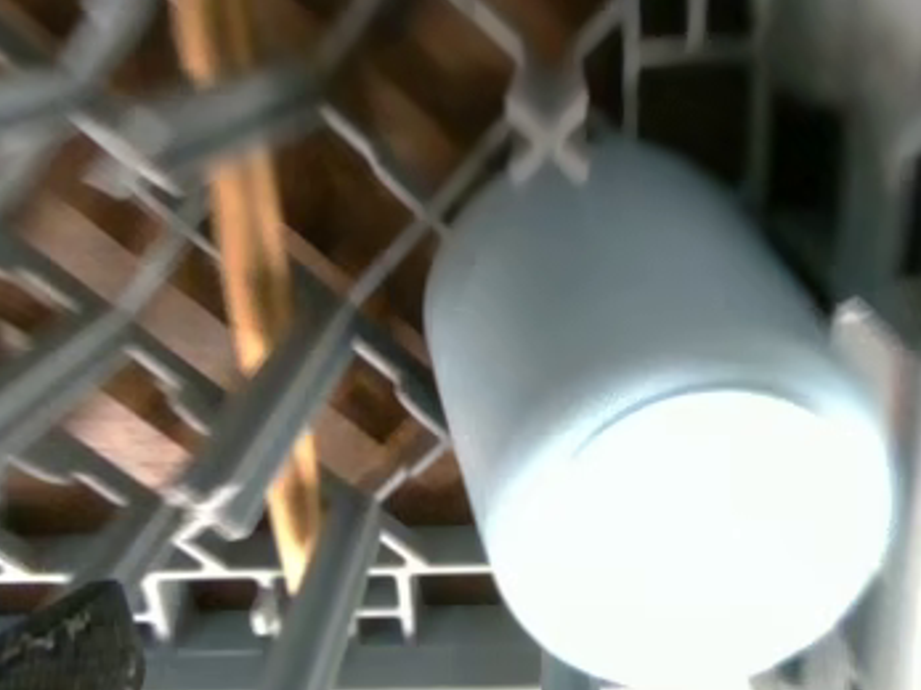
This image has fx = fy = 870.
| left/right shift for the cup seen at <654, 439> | Right by 12 millimeters |
